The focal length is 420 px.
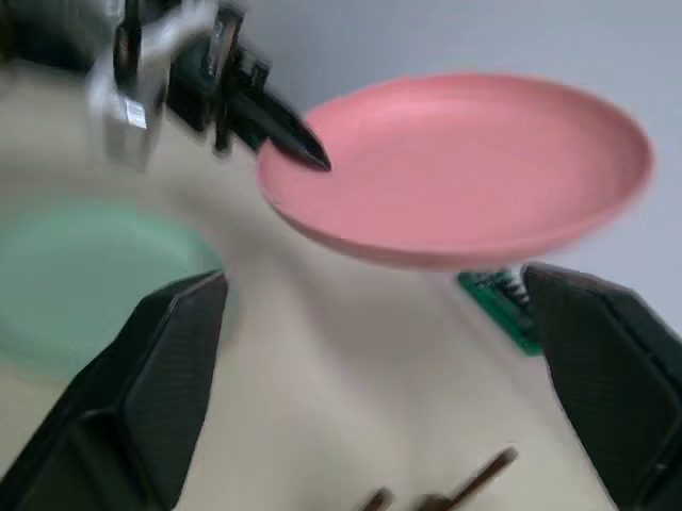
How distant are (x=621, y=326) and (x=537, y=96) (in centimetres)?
26.1

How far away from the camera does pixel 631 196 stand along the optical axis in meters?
0.185

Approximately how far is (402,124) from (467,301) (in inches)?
13.30

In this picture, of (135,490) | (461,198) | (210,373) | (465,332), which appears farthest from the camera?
(465,332)

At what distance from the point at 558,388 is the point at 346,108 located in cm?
27.2

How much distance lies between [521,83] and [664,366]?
27.7 cm

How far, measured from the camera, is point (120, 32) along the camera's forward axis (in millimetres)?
206

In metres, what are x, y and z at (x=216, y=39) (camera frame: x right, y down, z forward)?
(-0.069, -0.127, 0.246)

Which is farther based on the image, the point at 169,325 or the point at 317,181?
the point at 317,181

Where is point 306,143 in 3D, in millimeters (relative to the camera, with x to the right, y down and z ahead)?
(-18, -72, 273)

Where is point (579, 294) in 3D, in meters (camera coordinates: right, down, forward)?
(0.046, 0.007, 0.079)

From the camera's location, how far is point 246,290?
0.395 m

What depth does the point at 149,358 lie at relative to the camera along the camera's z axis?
0.063 meters

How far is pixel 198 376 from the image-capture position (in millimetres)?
81

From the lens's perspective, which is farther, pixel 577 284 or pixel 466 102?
pixel 466 102

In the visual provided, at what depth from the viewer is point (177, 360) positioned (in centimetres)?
7.1

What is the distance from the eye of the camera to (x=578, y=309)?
7.9cm

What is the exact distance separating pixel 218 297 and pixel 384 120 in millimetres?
257

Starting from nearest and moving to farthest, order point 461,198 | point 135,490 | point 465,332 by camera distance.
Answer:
1. point 135,490
2. point 461,198
3. point 465,332

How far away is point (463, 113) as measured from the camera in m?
0.306

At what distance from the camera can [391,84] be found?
320 millimetres

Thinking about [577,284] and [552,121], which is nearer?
[577,284]

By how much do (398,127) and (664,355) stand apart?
27.5 cm
